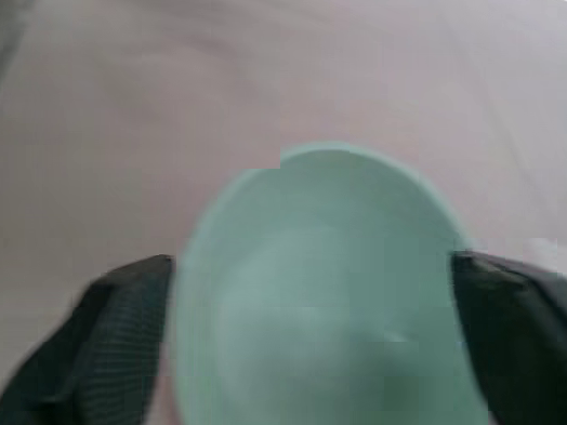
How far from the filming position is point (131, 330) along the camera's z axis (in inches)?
2.77

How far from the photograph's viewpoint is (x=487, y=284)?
8.2 cm

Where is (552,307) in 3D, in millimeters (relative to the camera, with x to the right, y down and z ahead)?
(42, 15, 67)

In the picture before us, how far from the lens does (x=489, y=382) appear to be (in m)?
0.082

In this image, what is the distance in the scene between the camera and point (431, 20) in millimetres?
482

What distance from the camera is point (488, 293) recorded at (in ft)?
0.264

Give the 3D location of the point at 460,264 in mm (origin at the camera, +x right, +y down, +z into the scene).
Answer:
(40, 12, 96)

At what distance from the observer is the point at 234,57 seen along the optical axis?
0.316 meters

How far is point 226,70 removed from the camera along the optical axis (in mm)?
305

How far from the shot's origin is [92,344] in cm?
6.1

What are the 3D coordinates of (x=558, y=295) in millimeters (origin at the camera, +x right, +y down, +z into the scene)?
(45, 14, 69)

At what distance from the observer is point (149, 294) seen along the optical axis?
8.2 centimetres
